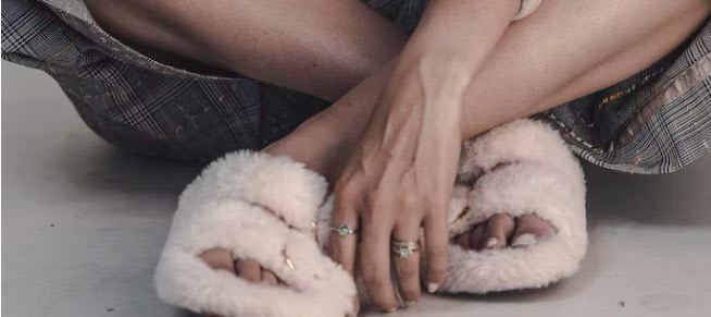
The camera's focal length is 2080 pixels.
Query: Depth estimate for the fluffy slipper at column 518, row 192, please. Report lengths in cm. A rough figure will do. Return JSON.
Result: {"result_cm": 164}
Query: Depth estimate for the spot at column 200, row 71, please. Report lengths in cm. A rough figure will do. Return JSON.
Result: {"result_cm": 180}
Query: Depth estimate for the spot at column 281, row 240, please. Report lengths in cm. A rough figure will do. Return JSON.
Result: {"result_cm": 154}
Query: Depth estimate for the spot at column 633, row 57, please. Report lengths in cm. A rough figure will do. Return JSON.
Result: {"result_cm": 173}
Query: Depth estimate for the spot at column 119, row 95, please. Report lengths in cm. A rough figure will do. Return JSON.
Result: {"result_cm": 182}
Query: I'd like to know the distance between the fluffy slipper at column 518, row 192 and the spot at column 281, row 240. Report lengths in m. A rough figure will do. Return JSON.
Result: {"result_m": 0.21}
